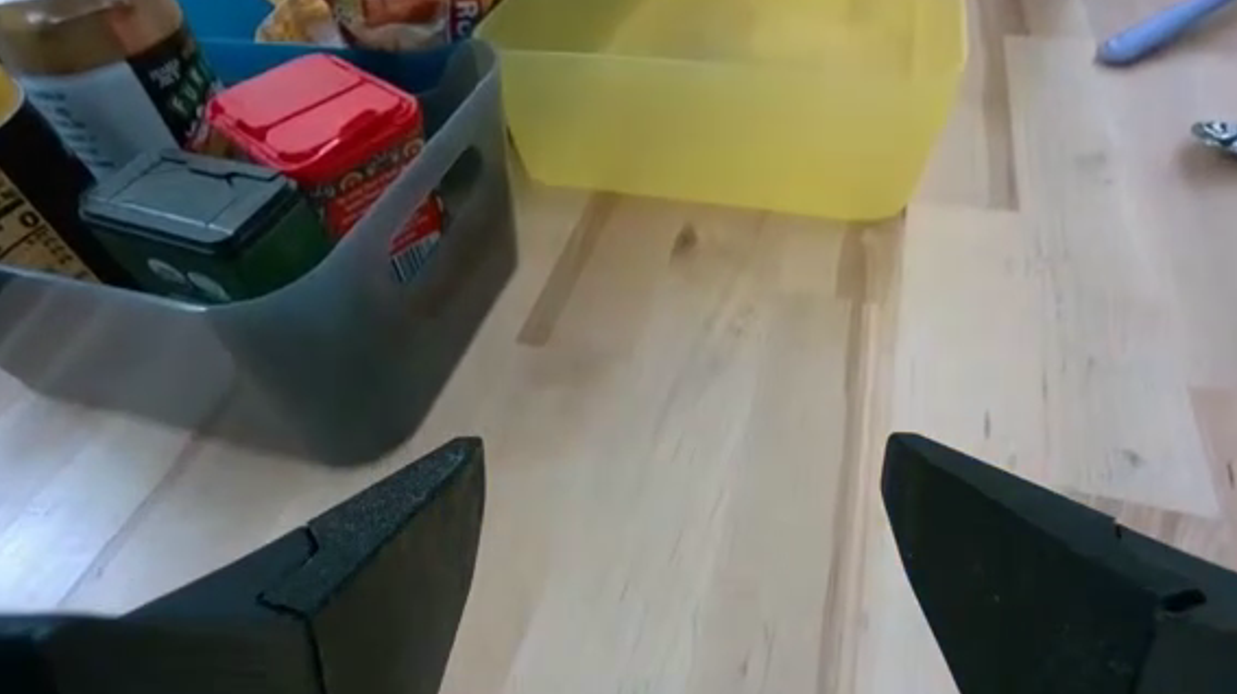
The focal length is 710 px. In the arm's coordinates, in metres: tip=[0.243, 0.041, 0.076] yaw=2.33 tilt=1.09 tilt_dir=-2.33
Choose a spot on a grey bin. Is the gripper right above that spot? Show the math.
Grey bin: at (302, 374)
Going straight down, the gripper lands at: (697, 664)
Gap right in the image ≈ -0.101 m
Gap up in the image ≈ 0.062 m
Image right, in the arm's axes = (cos(yaw), sin(yaw)) = (cos(2.33), sin(2.33)) = (-0.688, 0.725)
Image up, in the arm's axes = (-sin(yaw), cos(yaw)) = (-0.725, -0.688)
Move = gap right × image right + gap up × image up = -0.101 × (-0.688, 0.725) + 0.062 × (-0.725, -0.688) = (0.025, -0.116) m
Target = tip + move = (0.243, 0.041) + (0.025, -0.116) = (0.268, -0.075) m
Distance to move = √(0.025² + (-0.116)²) = 0.119 m
Lined up (within 0.02 m)? 0.119 ≥ 0.02, so no
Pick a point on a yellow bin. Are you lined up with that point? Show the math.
Yellow bin: at (681, 84)
Going straight down, the gripper lands at: (697, 664)
Gap right in the image ≈ 0.008 m (measured in the arm's xy plane; from this camera angle, the point appears left of the landing spot)
Gap up in the image ≈ 0.181 m
Image right, in the arm's axes = (cos(yaw), sin(yaw)) = (cos(2.33), sin(2.33)) = (-0.688, 0.725)
Image up, in the arm's axes = (-sin(yaw), cos(yaw)) = (-0.725, -0.688)
Move = gap right × image right + gap up × image up = 0.008 × (-0.688, 0.725) + 0.181 × (-0.725, -0.688) = (-0.137, -0.119) m
Target = tip + move = (0.243, 0.041) + (-0.137, -0.119) = (0.106, -0.078) m
Distance to move = √((-0.137)² + (-0.119)²) = 0.181 m
Lined up (within 0.02 m)? 0.181 ≥ 0.02, so no
